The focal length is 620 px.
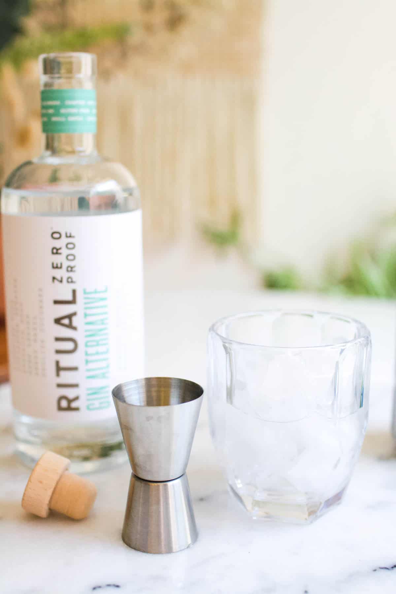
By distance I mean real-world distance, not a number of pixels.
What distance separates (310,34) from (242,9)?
10.3 inches

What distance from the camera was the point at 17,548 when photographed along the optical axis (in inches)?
15.8

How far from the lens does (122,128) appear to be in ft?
7.82

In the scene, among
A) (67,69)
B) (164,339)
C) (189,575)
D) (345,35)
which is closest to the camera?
(189,575)

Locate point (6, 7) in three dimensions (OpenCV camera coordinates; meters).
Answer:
(-0.76, -1.14, 2.46)

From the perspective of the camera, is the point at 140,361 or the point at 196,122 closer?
the point at 140,361

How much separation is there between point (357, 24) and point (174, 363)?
1.84 metres

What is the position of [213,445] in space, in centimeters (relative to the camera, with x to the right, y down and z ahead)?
(1, 13, 54)

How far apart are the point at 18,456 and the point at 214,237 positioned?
1975mm

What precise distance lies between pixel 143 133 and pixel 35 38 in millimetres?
621

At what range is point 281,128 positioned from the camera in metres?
2.33

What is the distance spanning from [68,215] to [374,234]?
1970 mm

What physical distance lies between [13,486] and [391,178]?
2035 mm

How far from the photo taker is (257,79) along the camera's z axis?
2283mm

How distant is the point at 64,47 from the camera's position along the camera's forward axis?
2.49 metres

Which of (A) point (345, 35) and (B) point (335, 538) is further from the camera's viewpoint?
(A) point (345, 35)

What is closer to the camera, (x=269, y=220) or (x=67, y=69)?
(x=67, y=69)

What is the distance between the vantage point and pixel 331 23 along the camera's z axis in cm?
220

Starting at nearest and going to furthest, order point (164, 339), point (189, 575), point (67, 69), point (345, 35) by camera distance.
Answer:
point (189, 575) < point (67, 69) < point (164, 339) < point (345, 35)

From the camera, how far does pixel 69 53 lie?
0.49 metres

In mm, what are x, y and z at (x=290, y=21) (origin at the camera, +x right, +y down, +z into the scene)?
(331, -986, 2229)

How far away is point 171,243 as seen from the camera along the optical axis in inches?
97.7

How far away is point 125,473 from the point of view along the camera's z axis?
508mm
